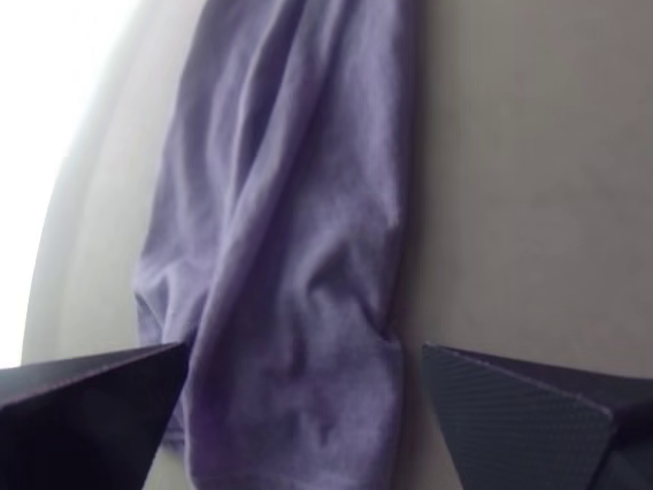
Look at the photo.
Distance of point x=136, y=361 from the lens? A rough figure will do. Reply in plain English. -> Point x=136, y=361 lies at roughly 3 inches from the camera.
What's the distance to point x=624, y=322 from the camera position? A rough figure will do. Reply in plain English. -> Relative to the camera, point x=624, y=322 sits at a depth of 5 inches.
Which is nearer in depth, point x=429, y=244 or point x=151, y=274? Reply in plain English. -> Of point x=429, y=244 and point x=151, y=274, the camera is closer to point x=429, y=244.
Work out how far point x=433, y=269 is from the camera's viewpoint. A rough figure will do. Reply in plain English. -> The distance from the camera to point x=433, y=269 comes out to 7 inches.
Camera-wise, point x=592, y=12 or point x=79, y=295, which is closer? Reply in plain English. -> Of point x=592, y=12 and point x=79, y=295, nearest the camera position is point x=592, y=12.
What's the as-the-crow-flies distance from point x=592, y=12 to point x=624, y=322? A rough figure will do. Reply in plain English. -> The straight-line distance between point x=592, y=12 and point x=624, y=322 is 6 inches.
